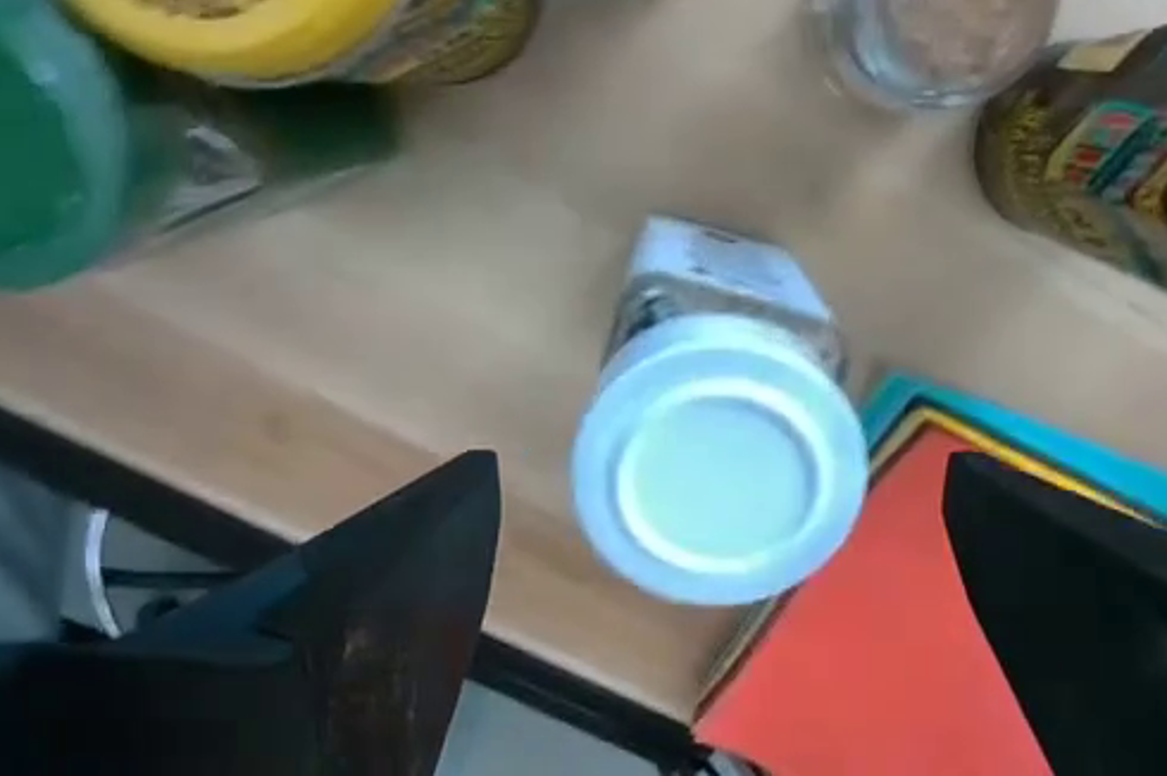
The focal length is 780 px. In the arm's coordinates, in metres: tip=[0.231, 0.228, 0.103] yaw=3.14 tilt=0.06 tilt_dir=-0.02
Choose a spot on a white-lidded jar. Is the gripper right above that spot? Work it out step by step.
White-lidded jar: at (715, 470)
Going straight down, the gripper lands at: (726, 461)
Offset right in the picture ≈ -0.002 m
Offset up in the picture ≈ -0.002 m
Picture right, in the arm's axes = (cos(yaw), sin(yaw)) = (cos(3.14), sin(3.14)) = (-1.000, 0.002)
Picture up, in the arm's axes = (-sin(yaw), cos(yaw)) = (-0.002, -1.000)
Move = offset right · picture right + offset up · picture up = -0.002 · (-1.000, 0.002) + (-0.002) · (-0.002, -1.000) = (0.002, 0.002) m
New position = tip + move = (0.231, 0.228) + (0.002, 0.002) = (0.233, 0.230) m
Distance to move = √(0.002² + 0.002²) = 0.003 m
Lined up (within 0.02 m)? 0.003 < 0.02, so yes
